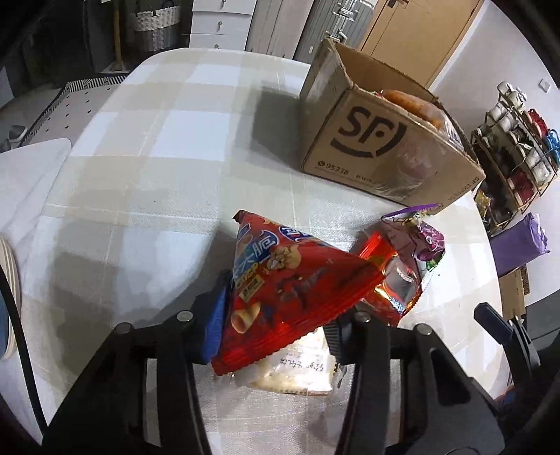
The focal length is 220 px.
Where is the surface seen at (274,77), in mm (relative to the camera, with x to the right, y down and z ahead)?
(0, -266, 339)

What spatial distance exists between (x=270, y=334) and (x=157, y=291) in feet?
0.373

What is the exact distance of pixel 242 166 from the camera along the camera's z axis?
21.9cm

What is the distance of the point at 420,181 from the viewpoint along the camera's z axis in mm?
206

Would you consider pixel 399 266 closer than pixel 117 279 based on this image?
No

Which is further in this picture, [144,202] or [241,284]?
[144,202]

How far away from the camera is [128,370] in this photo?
0.045 m

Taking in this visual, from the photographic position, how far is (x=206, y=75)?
29.4 centimetres

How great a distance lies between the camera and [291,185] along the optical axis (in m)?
0.223

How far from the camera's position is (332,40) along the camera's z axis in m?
0.204

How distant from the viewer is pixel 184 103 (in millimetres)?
247

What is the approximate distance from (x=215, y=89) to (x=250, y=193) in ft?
0.656

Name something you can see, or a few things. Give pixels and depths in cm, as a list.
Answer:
- cracker packet (298, 371): 12.9 cm
- red snack bag (291, 280): 8.4 cm

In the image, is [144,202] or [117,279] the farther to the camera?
[144,202]

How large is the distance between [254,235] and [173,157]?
5.85 inches

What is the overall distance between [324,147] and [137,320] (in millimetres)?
221

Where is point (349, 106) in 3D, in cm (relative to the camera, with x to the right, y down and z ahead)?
(6.0, -9.1, 14.7)

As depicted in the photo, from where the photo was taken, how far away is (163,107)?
235 mm
